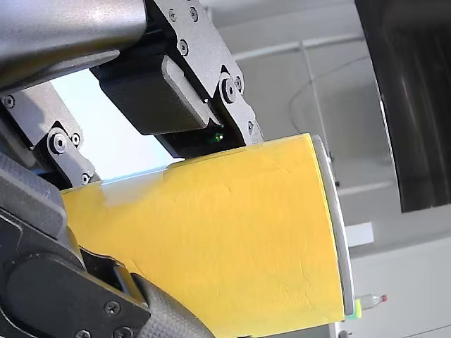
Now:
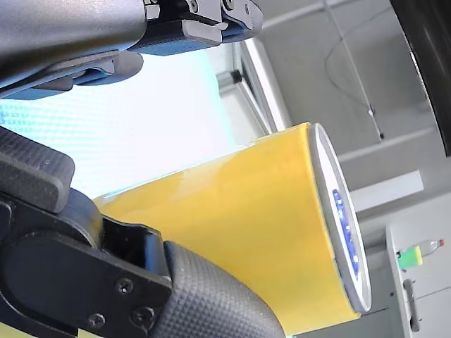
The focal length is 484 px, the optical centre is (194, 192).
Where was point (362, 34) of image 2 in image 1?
[333, 79]
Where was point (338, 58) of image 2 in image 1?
[304, 101]
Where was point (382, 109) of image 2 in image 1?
[340, 157]
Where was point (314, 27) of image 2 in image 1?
[285, 66]
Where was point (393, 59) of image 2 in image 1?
[361, 108]
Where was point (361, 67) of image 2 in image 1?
[326, 113]
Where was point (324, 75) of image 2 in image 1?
[287, 116]
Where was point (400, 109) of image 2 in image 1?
[360, 159]
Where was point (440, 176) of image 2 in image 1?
[392, 230]
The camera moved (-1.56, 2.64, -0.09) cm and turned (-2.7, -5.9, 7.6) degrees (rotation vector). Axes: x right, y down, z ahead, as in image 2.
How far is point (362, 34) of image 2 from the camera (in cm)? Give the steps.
Match in image 1: (333, 79)
Lens distortion: too large to triangulate
Depth ≈ 228.1 cm
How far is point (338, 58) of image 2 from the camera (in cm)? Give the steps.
Match in image 1: (304, 101)
Lens distortion: too large to triangulate
Depth ≈ 234.7 cm
